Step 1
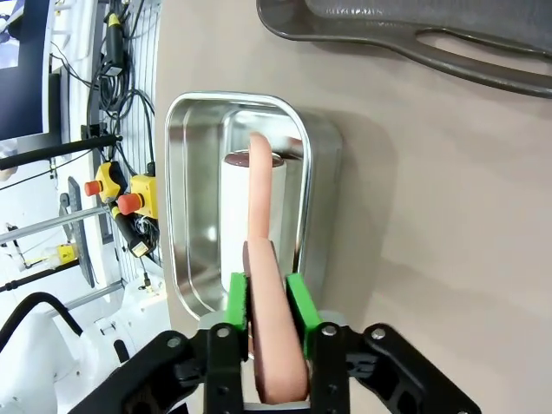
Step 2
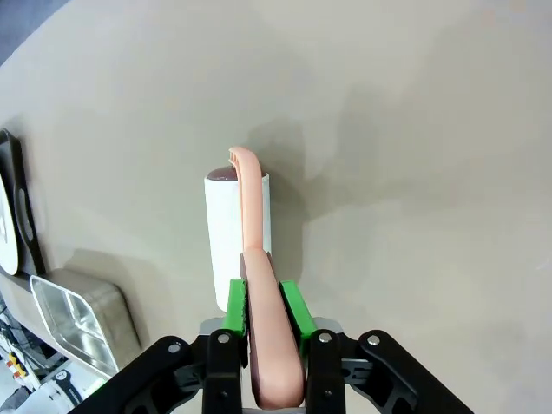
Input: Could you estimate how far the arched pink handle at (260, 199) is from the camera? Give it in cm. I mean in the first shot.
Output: 15.8 cm
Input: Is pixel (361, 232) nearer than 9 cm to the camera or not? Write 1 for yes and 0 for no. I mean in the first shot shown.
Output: 0
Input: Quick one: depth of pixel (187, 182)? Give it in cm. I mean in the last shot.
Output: 25.8 cm
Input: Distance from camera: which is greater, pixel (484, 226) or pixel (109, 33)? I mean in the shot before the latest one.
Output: pixel (109, 33)
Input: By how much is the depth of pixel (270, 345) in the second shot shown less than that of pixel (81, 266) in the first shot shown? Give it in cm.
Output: 99.4 cm
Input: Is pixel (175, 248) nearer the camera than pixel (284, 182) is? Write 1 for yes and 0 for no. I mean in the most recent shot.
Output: 0
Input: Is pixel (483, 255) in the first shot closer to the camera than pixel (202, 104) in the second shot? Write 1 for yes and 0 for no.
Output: 1
